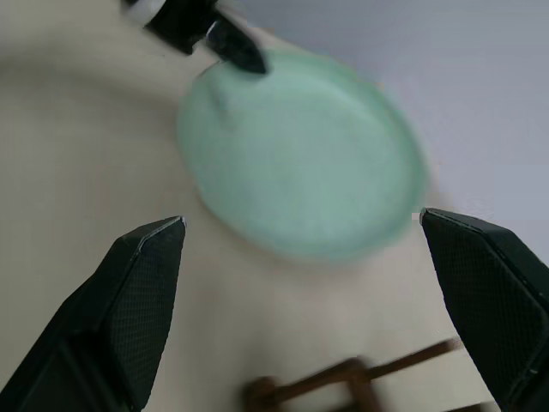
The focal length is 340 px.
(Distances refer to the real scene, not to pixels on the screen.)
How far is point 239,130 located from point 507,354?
0.819ft

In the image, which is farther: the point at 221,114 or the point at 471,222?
the point at 221,114

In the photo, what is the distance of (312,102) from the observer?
1.040 ft

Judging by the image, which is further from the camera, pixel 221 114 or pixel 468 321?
pixel 221 114

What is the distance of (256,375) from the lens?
0.23 metres

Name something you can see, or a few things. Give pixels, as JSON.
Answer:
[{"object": "green plate", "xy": [300, 154]}]

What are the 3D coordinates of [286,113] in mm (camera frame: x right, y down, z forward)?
(15, -83, 306)

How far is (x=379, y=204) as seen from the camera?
0.29m

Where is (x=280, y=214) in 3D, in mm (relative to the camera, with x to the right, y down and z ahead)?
(8, 7, 266)

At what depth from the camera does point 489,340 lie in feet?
0.23

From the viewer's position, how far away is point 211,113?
0.28m

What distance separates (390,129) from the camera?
0.33 metres

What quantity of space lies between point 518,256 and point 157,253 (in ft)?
0.25

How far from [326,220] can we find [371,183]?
0.06 meters

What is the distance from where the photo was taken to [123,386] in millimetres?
63

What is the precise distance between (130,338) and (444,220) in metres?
0.08

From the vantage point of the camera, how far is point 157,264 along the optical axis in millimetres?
79
